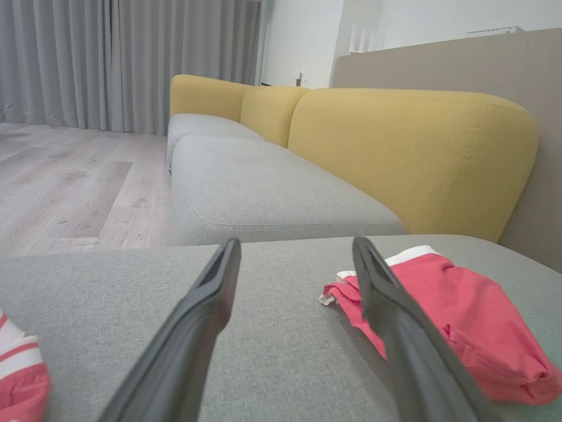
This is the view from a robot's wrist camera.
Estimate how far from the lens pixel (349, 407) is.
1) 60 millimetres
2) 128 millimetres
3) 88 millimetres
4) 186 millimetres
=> 4) 186 millimetres
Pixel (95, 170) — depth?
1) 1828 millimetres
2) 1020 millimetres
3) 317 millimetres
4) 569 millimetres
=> 1) 1828 millimetres
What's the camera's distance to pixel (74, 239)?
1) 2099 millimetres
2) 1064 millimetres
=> 2) 1064 millimetres
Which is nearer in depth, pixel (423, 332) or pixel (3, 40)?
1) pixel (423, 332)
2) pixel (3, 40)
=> 1) pixel (423, 332)
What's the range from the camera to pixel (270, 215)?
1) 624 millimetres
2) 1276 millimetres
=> 1) 624 millimetres
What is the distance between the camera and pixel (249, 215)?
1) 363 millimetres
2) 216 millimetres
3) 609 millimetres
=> 3) 609 millimetres
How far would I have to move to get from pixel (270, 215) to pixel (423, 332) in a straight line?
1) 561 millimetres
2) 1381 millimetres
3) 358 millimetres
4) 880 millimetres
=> 1) 561 millimetres
